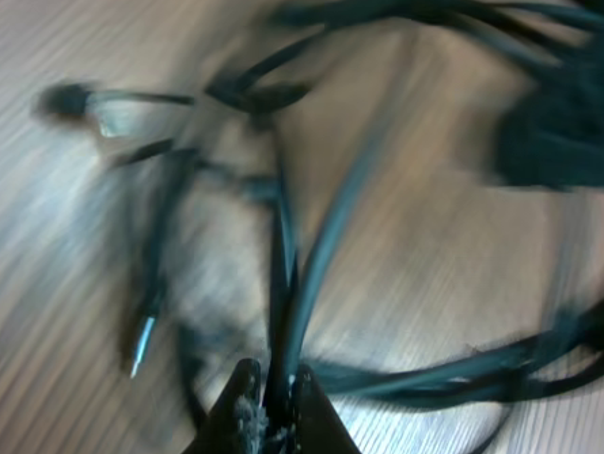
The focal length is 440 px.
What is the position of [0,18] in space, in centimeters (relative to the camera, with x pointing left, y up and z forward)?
(13.3, 9.2, 18.8)

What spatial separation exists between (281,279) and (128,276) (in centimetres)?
7.5

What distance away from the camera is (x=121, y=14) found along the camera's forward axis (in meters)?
0.210

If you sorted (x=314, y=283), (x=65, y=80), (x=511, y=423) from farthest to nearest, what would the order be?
1. (x=511, y=423)
2. (x=314, y=283)
3. (x=65, y=80)

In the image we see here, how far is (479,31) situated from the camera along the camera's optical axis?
1.015 ft

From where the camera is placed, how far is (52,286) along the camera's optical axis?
0.182 meters

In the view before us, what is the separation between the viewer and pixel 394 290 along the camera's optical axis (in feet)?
0.835

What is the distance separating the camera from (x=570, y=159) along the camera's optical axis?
9.5 cm

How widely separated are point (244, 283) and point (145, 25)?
137 millimetres

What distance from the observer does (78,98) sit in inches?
7.75

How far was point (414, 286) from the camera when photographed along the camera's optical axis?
261 millimetres

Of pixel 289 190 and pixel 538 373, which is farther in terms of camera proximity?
pixel 538 373

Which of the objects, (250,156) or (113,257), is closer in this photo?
(113,257)

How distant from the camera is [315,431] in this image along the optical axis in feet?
0.210

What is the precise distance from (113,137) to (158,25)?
64mm

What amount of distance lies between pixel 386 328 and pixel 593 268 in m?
0.188

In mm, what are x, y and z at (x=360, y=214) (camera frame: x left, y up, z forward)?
(-33, 7, 252)

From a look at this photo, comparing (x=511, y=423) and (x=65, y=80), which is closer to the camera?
(x=65, y=80)

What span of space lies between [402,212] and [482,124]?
9.4cm

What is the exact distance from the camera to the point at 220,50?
0.229 meters

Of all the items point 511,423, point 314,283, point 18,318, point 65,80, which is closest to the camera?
point 18,318

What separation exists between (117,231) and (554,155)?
171mm

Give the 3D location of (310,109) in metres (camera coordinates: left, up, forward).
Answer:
(-0.004, 0.065, 0.247)
